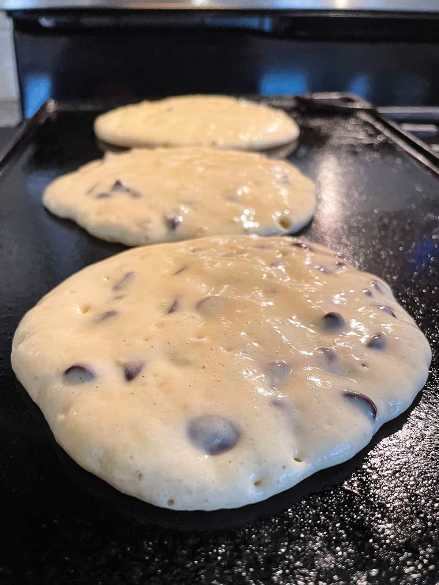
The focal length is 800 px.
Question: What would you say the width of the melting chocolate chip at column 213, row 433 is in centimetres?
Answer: Approximately 1.3 centimeters.

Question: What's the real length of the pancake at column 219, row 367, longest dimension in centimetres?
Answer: around 11.6 centimeters

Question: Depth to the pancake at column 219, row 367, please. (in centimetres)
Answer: Roughly 22.2 centimeters.

